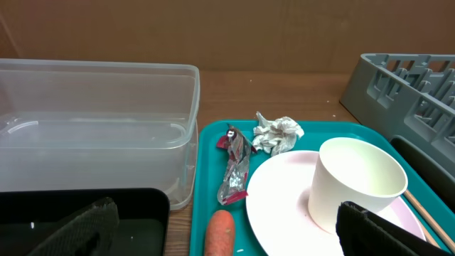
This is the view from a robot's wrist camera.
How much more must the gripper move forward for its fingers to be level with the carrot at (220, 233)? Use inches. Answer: 3.3 inches
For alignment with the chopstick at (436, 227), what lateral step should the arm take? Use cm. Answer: Right: 24.0 centimetres
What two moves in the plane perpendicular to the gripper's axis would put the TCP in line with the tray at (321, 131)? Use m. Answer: Right: 0.164 metres, down: 0.110 metres
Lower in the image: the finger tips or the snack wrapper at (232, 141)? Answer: The finger tips
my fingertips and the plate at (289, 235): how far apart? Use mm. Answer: 185 millimetres
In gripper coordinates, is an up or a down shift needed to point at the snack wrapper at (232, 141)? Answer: Down
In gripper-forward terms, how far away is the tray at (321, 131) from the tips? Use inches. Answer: 11.5 inches
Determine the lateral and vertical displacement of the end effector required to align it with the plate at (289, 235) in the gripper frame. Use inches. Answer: Right: 2.6 inches, down: 5.5 inches
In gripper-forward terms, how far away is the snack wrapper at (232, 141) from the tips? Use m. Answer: 0.190 metres
